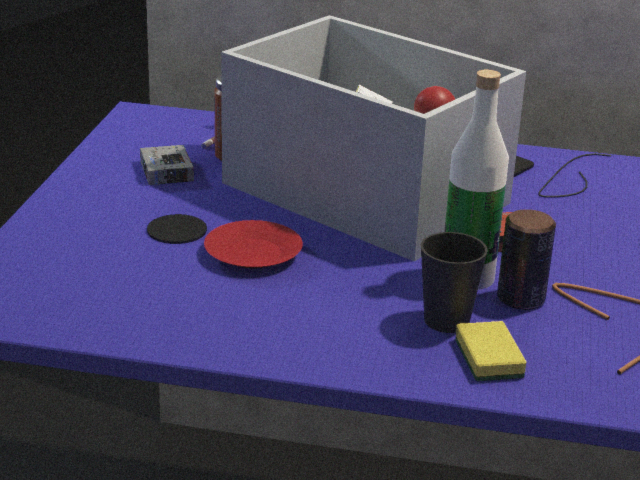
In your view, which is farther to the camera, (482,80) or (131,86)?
(131,86)

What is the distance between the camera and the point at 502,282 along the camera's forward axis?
163.3 centimetres

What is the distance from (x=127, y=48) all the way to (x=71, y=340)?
374.7 cm

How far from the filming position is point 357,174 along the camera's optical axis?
1.756 metres

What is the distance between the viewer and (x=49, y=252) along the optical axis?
1.729 m

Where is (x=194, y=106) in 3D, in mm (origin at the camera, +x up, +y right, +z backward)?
(268, -252, -2447)

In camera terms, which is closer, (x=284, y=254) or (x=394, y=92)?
(x=284, y=254)

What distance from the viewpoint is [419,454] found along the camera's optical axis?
273.3 cm

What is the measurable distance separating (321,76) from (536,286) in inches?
24.33

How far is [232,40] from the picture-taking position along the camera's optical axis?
2.366 metres

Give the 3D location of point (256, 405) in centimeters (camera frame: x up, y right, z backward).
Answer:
(-37.5, -14.4, -275.8)

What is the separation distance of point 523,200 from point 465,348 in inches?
19.04

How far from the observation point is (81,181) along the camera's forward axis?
1.939m

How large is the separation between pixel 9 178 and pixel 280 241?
240.6cm

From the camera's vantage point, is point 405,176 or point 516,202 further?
point 516,202

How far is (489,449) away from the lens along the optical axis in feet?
8.825

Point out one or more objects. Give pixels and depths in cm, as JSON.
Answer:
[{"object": "cup", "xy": [450, 278], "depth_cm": 152.7}, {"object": "plate", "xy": [253, 243], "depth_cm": 176.5}]

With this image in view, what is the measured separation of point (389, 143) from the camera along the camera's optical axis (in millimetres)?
1697
